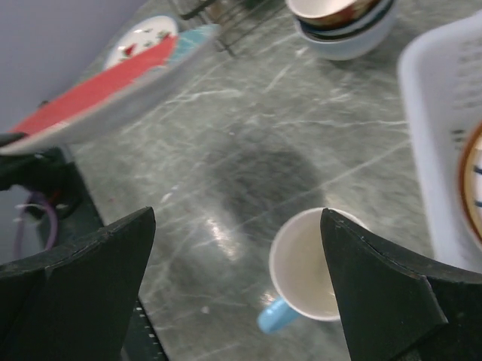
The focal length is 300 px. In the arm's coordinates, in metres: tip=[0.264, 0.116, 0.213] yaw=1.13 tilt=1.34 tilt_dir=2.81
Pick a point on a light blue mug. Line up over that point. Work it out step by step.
Light blue mug: pixel (298, 267)
Where the gripper would land: (312, 263)
Error right in the image ≈ -0.008 m
Error up in the image ≈ -0.006 m
Image right, in the arm's axes = (cos(yaw), sin(yaw)) = (cos(1.13), sin(1.13)) = (0.427, 0.904)
Image up, in the arm's axes = (-sin(yaw), cos(yaw)) = (-0.904, 0.427)
Move = error right × image right + error up × image up = -0.008 × (0.427, 0.904) + (-0.006) × (-0.904, 0.427) = (0.002, -0.010) m
Goal = tip + move = (0.264, 0.116) + (0.002, -0.010) = (0.266, 0.106) m
Distance to move = √(0.002² + (-0.010)²) = 0.010 m
Lined up before the move (within 0.02 m)? 0.010 < 0.02, so yes
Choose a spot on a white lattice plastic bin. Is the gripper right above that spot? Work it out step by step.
White lattice plastic bin: pixel (440, 64)
Where the gripper would land: (312, 263)
Error right in the image ≈ 0.138 m
Error up in the image ≈ 0.153 m
Image right, in the arm's axes = (cos(yaw), sin(yaw)) = (cos(1.13), sin(1.13)) = (0.427, 0.904)
Image up, in the arm's axes = (-sin(yaw), cos(yaw)) = (-0.904, 0.427)
Move = error right × image right + error up × image up = 0.138 × (0.427, 0.904) + 0.153 × (-0.904, 0.427) = (-0.079, 0.190) m
Goal = tip + move = (0.264, 0.116) + (-0.079, 0.190) = (0.185, 0.306) m
Distance to move = √((-0.079)² + 0.190²) = 0.206 m
Lined up (within 0.02 m)? 0.206 ≥ 0.02, so no
